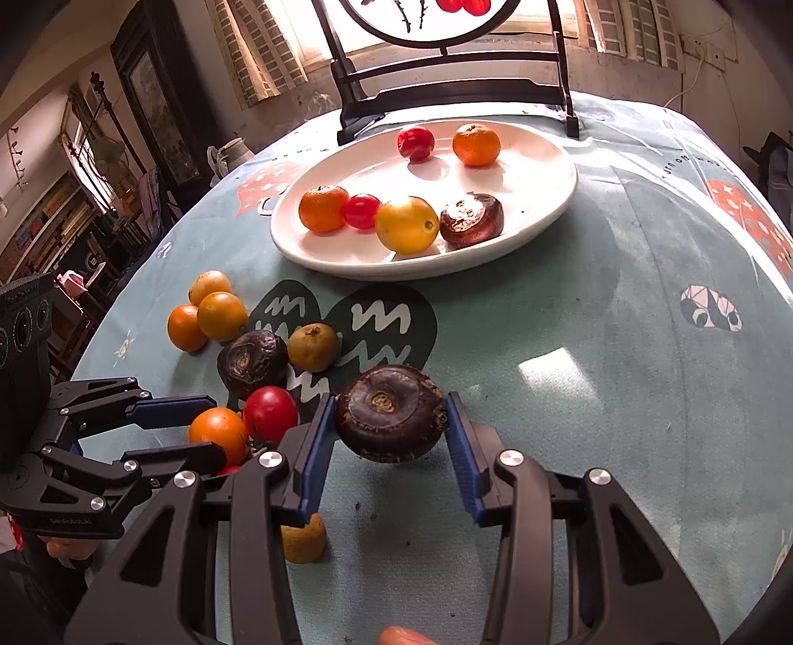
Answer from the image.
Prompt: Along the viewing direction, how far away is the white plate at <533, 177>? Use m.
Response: 0.218 metres

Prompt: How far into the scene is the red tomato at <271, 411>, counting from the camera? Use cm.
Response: 13.4 centimetres

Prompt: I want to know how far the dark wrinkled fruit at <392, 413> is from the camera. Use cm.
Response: 10.7 centimetres

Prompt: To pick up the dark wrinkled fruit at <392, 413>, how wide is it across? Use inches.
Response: 1.6 inches

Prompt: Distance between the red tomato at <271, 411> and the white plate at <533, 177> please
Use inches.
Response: 10.1 inches

